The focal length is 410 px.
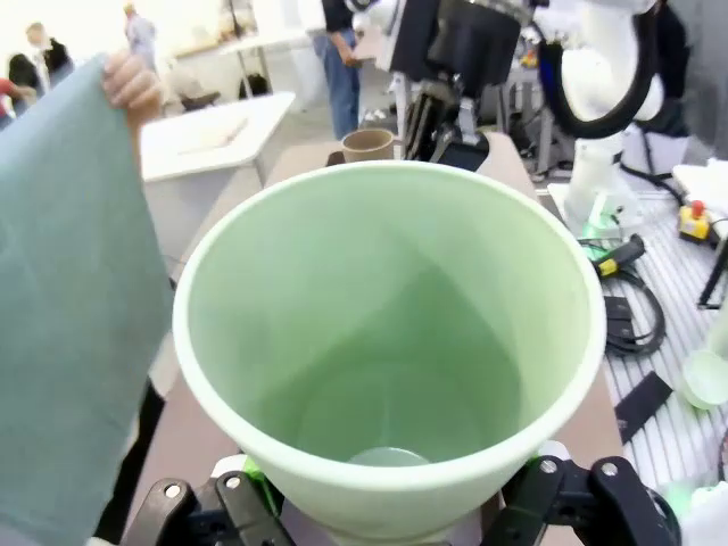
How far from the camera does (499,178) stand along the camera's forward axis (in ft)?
2.744

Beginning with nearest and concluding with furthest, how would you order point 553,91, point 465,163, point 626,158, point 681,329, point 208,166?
point 465,163
point 553,91
point 681,329
point 208,166
point 626,158

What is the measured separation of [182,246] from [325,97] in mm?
2322

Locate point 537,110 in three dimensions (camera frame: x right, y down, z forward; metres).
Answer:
(1.185, -1.150, 2.508)

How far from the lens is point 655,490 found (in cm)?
44.9

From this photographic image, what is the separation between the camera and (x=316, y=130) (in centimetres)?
346.2

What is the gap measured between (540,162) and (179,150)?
2178 millimetres

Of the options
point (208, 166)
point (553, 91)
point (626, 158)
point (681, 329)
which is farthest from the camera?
point (626, 158)

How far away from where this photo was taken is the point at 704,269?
74.8cm

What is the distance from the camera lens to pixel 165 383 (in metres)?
1.542

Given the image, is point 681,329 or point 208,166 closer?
point 681,329

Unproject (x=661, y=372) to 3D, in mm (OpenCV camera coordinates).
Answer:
(534, 168, 596)

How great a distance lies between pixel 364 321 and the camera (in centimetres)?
14.7

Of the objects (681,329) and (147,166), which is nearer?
(681,329)

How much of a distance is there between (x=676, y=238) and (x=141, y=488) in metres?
1.211

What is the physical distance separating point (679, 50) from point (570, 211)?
215.0 cm

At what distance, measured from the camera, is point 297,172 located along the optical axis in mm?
959

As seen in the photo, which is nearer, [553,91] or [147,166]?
[553,91]

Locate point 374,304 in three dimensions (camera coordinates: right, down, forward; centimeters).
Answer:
(0.4, 0.9, 14.4)

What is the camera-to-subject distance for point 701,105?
2.561m

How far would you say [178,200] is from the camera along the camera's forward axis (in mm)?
2868

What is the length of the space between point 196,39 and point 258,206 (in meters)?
5.645

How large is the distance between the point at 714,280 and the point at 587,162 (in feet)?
1.314
